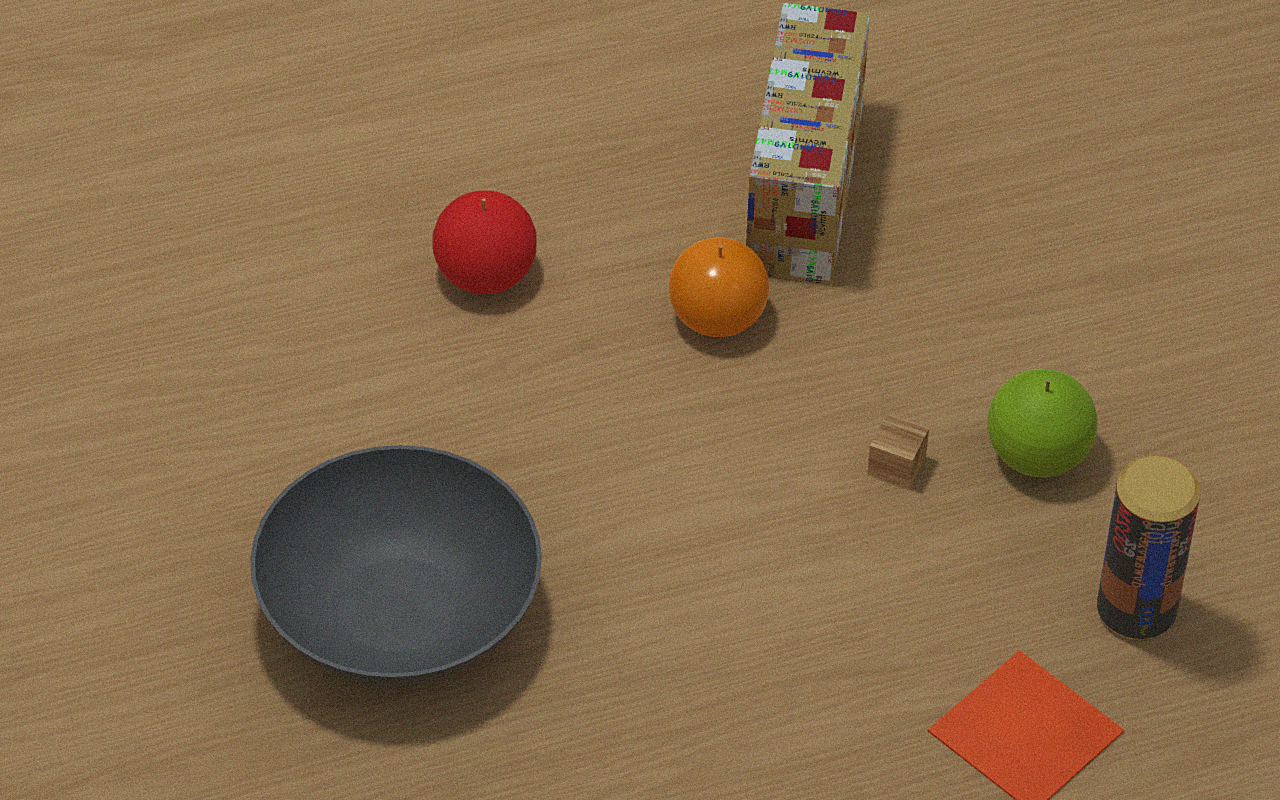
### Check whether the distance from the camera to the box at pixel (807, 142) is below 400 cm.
yes

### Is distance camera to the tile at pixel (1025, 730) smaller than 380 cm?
yes

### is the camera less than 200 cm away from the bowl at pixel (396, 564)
no

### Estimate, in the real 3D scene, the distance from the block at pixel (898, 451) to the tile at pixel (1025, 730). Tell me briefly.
About 22 cm apart.

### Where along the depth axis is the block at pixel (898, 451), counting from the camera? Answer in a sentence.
I'd say 270 cm.

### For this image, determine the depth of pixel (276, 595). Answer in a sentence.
The camera is 262 cm from pixel (276, 595).

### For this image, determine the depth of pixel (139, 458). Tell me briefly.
Depth: 273 cm.

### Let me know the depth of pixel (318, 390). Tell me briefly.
Close to 277 cm.

